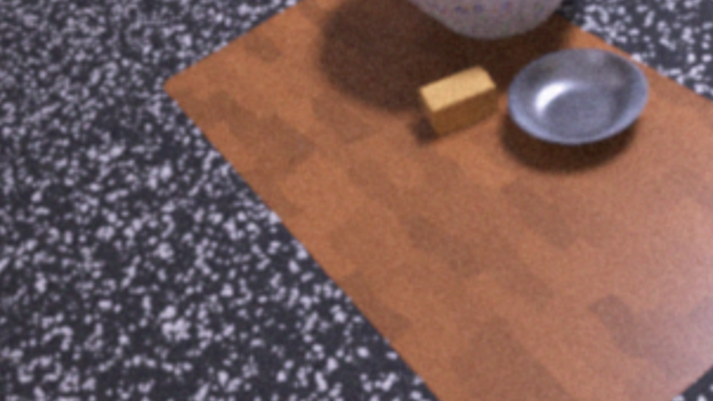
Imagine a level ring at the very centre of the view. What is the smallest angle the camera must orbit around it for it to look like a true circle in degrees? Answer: 44°.
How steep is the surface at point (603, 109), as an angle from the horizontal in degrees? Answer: 2°.
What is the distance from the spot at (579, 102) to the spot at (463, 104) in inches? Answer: 3.5 in.
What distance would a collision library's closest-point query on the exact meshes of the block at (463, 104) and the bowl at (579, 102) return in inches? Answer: 0.4 in.
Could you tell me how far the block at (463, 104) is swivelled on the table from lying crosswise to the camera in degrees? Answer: 17°.
